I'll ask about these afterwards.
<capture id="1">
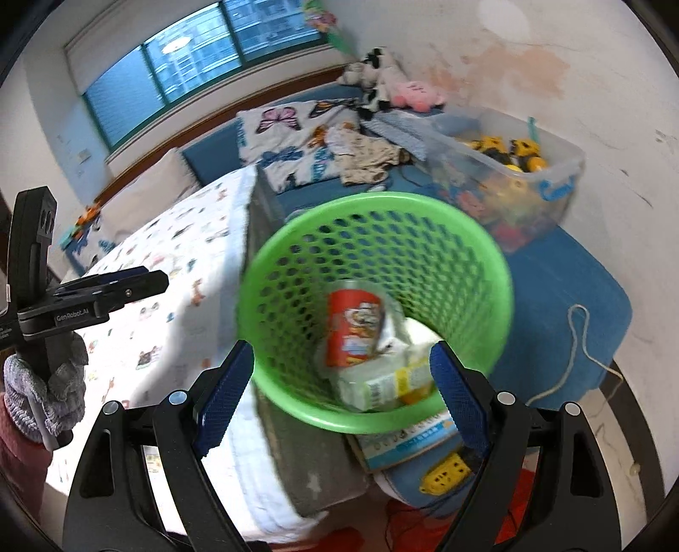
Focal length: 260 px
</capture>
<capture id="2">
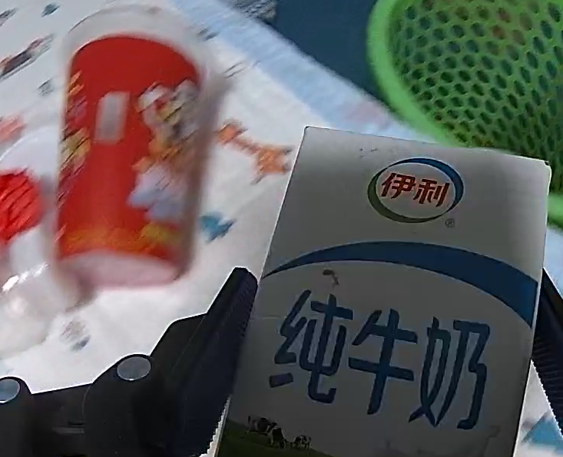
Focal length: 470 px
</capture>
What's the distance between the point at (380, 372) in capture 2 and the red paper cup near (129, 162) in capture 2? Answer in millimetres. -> ~139 mm
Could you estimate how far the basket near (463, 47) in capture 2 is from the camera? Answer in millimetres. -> ~411 mm
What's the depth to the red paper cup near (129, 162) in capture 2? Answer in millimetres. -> ~190 mm
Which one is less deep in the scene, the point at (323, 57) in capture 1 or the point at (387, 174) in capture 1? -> the point at (387, 174) in capture 1
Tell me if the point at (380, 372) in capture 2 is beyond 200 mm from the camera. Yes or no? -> no
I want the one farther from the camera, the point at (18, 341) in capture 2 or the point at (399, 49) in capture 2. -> the point at (399, 49) in capture 2
